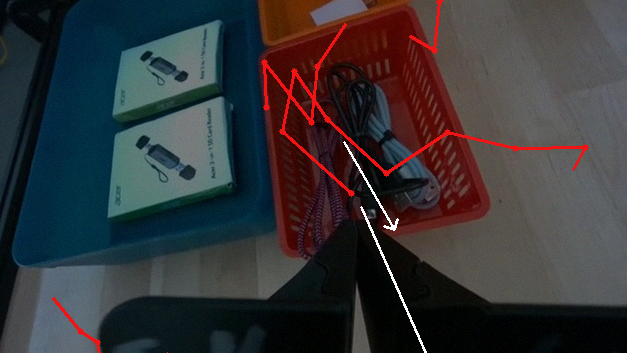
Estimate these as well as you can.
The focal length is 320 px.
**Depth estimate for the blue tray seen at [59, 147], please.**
roughly 25.1cm

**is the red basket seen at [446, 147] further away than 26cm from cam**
no

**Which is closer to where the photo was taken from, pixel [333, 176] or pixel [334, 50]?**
pixel [333, 176]

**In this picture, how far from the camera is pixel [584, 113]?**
roughly 21.4cm

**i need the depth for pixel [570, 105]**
roughly 21.8cm

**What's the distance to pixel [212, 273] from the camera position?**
roughly 23.9cm

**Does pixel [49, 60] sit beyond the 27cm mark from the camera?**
yes

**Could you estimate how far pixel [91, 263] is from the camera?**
roughly 22.1cm

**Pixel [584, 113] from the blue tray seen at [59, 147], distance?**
roughly 39.1cm

